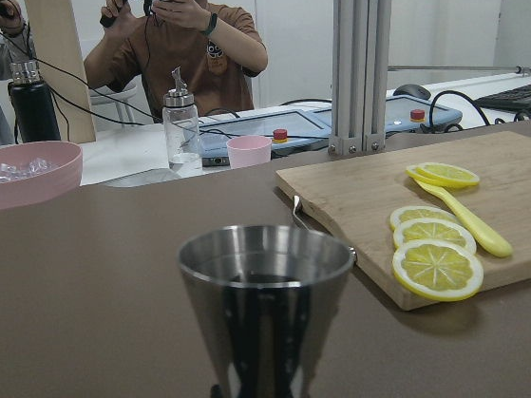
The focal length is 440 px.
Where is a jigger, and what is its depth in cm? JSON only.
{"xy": [265, 313], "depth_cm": 13.4}
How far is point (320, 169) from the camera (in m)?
0.496
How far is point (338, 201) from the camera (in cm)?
42.2
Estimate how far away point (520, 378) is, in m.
0.242
